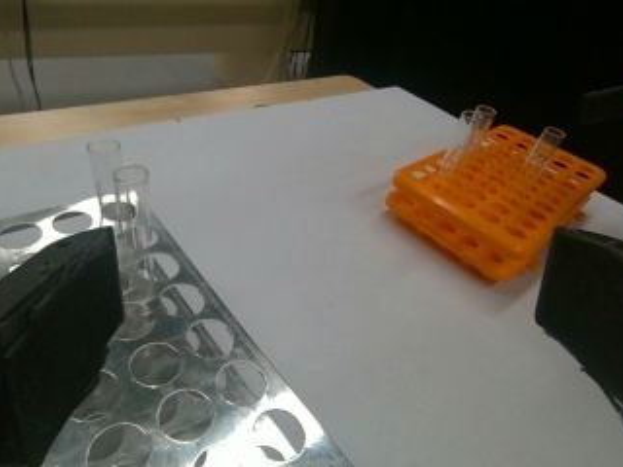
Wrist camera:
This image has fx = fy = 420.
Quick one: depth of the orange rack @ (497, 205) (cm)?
The distance from the camera to the orange rack @ (497, 205) is 36.5 cm.
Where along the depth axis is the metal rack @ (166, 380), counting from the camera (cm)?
The estimated depth of the metal rack @ (166, 380) from the camera is 14.9 cm.
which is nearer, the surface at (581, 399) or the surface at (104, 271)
In the depth comparison of the surface at (581, 399) and the surface at (104, 271), the closer one is the surface at (104, 271).
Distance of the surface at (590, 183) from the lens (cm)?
In camera coordinates, the surface at (590, 183) has a depth of 43.6 cm.
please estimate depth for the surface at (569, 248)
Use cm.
The image puts the surface at (569, 248) at a depth of 8.7 cm.
